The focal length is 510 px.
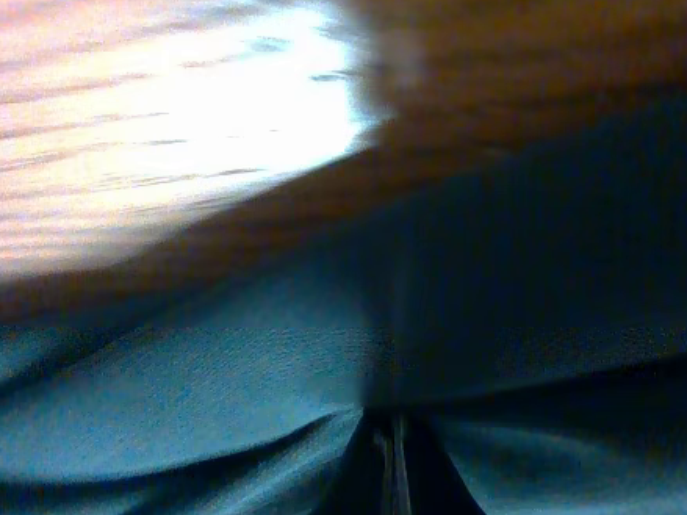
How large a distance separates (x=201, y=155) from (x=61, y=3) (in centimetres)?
2.4

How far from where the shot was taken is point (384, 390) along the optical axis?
99 mm

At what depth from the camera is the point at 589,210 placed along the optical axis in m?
0.067

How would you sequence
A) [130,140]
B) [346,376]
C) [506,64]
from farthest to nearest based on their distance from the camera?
[346,376] > [130,140] > [506,64]

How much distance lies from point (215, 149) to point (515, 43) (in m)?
0.043

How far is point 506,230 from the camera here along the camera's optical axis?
0.237 ft

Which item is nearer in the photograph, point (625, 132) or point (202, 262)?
point (625, 132)

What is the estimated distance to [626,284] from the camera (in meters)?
0.074

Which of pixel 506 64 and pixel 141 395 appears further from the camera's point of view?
pixel 141 395

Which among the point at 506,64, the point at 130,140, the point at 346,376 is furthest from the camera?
the point at 346,376

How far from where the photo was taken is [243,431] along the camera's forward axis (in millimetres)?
115

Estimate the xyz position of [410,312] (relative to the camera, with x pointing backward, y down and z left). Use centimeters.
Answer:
(-8.7, 0.9, -1.2)

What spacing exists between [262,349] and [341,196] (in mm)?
40

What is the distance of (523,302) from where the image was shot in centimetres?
8.1

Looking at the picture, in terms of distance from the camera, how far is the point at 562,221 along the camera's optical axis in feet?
0.226

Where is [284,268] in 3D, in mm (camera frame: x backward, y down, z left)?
(-88, 2, 10)

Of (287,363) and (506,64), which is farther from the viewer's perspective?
(287,363)

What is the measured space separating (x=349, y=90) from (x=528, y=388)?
0.212 feet

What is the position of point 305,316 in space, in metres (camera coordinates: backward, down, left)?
(-0.093, 0.011, 0.007)

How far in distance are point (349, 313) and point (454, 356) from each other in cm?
2.1

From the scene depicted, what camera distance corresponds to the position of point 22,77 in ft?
0.243

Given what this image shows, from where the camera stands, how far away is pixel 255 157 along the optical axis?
0.242ft

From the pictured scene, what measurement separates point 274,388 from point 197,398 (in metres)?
0.018
